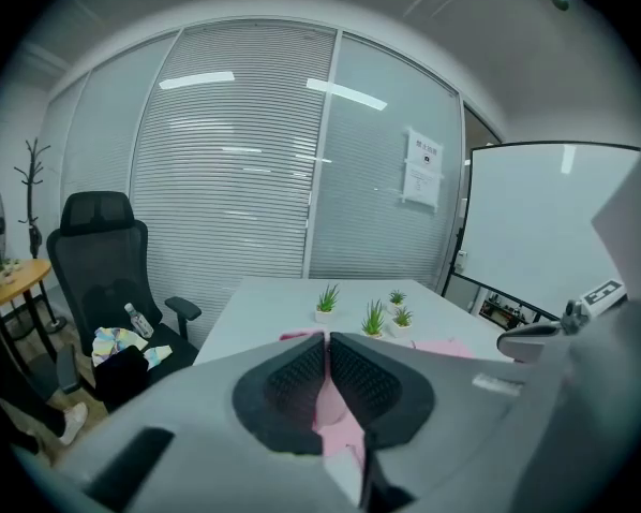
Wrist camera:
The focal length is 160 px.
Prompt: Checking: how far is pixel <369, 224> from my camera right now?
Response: around 90.4 cm

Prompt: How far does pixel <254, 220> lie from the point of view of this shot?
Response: around 76.8 cm

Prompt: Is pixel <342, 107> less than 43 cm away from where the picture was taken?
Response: no

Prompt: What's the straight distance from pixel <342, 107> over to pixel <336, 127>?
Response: around 13.4 cm

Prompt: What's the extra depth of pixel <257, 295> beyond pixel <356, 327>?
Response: around 12.2 cm

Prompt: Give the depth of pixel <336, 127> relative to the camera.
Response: around 72.2 cm

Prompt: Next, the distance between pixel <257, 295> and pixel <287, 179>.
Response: around 56.0 cm

